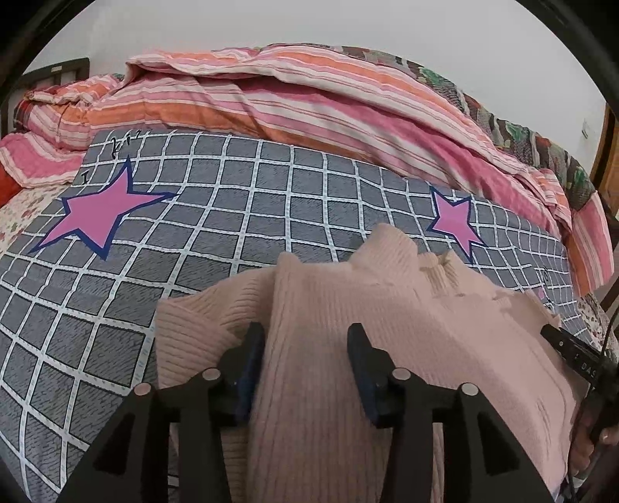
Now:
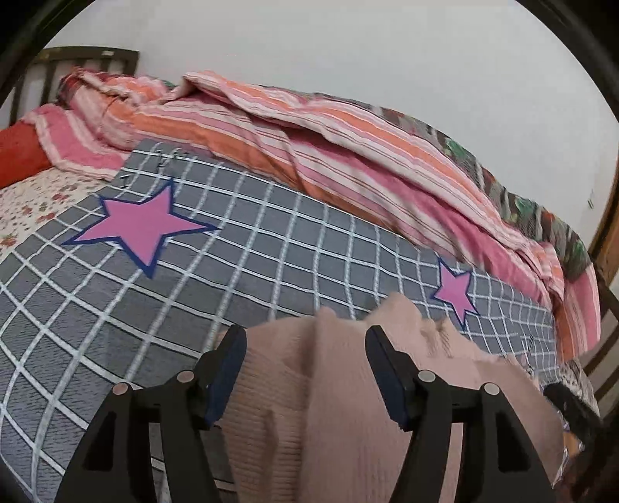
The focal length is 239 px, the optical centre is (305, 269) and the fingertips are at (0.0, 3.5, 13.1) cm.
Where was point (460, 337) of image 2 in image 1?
[468, 271]
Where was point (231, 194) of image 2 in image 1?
[187, 157]
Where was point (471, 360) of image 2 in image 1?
[485, 298]
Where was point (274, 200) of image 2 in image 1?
[233, 152]
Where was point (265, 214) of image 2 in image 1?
[225, 168]
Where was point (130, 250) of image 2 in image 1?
[87, 238]
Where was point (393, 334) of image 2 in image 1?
[387, 275]
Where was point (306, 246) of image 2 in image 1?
[274, 192]
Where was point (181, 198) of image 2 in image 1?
[139, 175]
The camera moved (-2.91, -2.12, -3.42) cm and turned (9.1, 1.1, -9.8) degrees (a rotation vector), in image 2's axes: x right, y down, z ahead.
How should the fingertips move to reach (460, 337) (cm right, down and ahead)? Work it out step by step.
Match in image 1: (468, 271)
Lens distortion: too large to triangulate
Depth ≈ 25.6 cm
Right of the camera ≈ 20.2 cm
Down from the camera ≈ 9.0 cm
From the fingertips = (right, down, depth) - fingertips = (20.2, 9.0, 25.6) - (0.0, 3.5, 13.1) = (20.2, 5.5, 12.5) cm
Between the fingers? no
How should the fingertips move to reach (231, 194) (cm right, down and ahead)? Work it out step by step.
Match in image 1: (187, 157)
Lens distortion: too large to triangulate
Depth ≈ 29.8 cm
Right of the camera ≈ -10.0 cm
Down from the camera ≈ -10.0 cm
From the fingertips = (right, down, depth) - fingertips = (-10.0, -10.0, 29.8) - (0.0, 3.5, 13.1) = (-10.0, -13.5, 16.7) cm
Between the fingers? no
